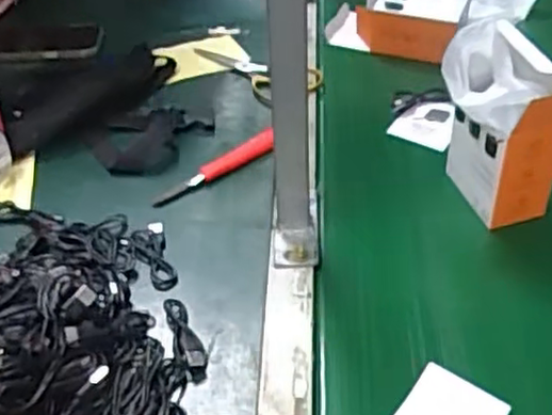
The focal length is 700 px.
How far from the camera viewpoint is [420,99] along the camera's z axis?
841mm

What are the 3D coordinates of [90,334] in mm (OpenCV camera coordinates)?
(-131, 91, 526)

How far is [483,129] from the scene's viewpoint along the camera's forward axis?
0.618 meters

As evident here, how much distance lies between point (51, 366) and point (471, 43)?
445 millimetres

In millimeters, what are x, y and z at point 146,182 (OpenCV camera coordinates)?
(-128, -24, 736)

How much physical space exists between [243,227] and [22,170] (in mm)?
239

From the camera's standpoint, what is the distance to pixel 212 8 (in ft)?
3.891

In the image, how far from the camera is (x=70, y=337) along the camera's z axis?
0.514 m

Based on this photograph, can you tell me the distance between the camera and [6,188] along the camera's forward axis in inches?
29.07

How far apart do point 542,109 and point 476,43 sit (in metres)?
0.104

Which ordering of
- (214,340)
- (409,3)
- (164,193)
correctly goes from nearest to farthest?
(214,340) → (164,193) → (409,3)

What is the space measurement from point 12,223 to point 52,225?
0.045 m

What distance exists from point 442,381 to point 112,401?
0.785 ft

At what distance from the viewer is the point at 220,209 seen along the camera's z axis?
0.697 m

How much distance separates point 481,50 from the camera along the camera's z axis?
64.9 centimetres

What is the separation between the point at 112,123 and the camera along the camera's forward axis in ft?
2.624

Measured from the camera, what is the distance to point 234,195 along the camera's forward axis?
28.09 inches

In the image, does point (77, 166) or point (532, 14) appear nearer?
point (77, 166)

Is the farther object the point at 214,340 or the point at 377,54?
the point at 377,54

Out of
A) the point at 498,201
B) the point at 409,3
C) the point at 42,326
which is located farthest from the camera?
the point at 409,3

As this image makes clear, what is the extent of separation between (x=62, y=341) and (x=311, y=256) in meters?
0.221

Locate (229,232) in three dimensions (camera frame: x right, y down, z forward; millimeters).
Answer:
(-42, 23, 669)
